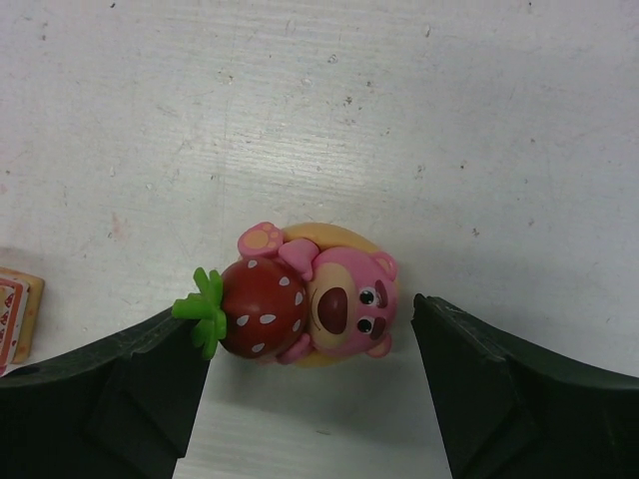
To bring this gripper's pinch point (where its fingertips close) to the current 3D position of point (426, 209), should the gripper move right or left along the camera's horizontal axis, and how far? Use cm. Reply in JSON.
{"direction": "right", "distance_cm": 4.5}

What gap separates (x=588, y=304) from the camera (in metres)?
0.149

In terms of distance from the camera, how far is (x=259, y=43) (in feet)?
0.511

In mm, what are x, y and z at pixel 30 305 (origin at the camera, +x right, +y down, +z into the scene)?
(-120, 28, 162)

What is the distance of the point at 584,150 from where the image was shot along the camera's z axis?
14.7 centimetres

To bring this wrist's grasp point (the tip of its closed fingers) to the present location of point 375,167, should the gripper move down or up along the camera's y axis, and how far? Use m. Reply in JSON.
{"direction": "up", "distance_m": 0.047}

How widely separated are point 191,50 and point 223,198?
0.201 feet

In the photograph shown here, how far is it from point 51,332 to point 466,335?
6.62 inches

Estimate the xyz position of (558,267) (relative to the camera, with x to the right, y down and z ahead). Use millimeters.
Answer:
(93, 11, 150)

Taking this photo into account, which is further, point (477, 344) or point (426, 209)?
point (426, 209)

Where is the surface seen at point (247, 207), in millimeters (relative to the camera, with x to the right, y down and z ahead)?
(-28, -13, 159)

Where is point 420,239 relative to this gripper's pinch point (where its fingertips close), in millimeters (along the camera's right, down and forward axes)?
(43, -18, 4)

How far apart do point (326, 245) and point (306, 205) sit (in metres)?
0.028

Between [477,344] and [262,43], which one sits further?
[262,43]

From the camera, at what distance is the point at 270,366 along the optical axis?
160 millimetres

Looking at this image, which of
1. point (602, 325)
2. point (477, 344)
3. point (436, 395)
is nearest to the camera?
point (477, 344)

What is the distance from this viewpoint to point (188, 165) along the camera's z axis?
0.160m

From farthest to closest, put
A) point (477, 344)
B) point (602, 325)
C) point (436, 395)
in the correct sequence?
1. point (602, 325)
2. point (436, 395)
3. point (477, 344)

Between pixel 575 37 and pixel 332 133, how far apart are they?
98 millimetres

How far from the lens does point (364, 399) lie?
0.158 m

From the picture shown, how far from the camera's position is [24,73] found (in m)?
0.164

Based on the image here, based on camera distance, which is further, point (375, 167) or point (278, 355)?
point (375, 167)

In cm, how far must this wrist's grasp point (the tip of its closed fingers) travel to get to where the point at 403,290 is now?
3.7

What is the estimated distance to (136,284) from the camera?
0.164m

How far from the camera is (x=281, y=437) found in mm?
161

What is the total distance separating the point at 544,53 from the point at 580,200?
5.7 cm

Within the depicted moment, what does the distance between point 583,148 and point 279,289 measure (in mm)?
126
